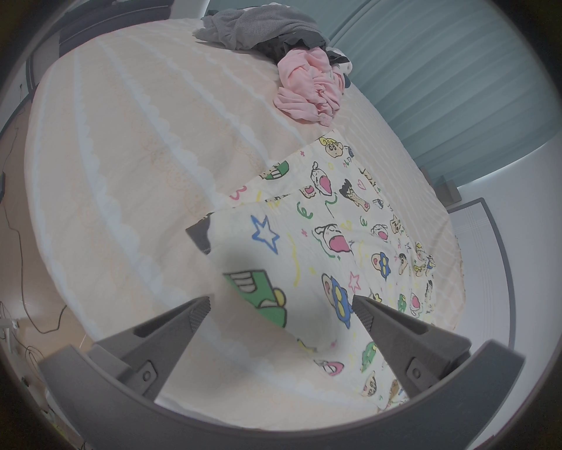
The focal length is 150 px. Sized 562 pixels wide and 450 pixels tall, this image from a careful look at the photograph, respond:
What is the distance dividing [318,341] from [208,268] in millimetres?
98

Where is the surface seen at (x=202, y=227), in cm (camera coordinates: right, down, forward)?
(-4.6, 0.1, 8.3)

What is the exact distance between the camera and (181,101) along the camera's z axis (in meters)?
0.129

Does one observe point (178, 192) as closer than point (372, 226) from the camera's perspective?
Yes

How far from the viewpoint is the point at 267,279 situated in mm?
87

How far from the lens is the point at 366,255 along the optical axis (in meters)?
0.194

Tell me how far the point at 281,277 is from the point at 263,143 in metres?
0.152

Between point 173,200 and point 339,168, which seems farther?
point 339,168

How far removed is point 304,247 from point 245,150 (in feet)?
0.387

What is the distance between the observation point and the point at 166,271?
3.52 inches

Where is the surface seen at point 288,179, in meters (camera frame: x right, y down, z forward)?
(0.009, -0.050, 0.164)

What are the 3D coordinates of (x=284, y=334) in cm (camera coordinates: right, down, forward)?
(0.4, 9.4, 11.3)

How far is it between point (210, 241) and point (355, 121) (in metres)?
0.523

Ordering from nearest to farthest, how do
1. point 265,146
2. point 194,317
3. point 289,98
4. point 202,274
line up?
point 194,317 < point 202,274 < point 265,146 < point 289,98

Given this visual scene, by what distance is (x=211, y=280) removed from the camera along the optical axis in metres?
0.103

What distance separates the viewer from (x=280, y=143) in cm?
18.2

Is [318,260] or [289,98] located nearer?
[318,260]

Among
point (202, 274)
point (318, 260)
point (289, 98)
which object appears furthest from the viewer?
point (289, 98)

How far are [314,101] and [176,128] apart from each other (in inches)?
8.99

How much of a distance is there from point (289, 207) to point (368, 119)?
2.247 feet

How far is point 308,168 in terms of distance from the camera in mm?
187

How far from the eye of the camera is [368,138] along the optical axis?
385mm

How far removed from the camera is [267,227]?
0.346 feet
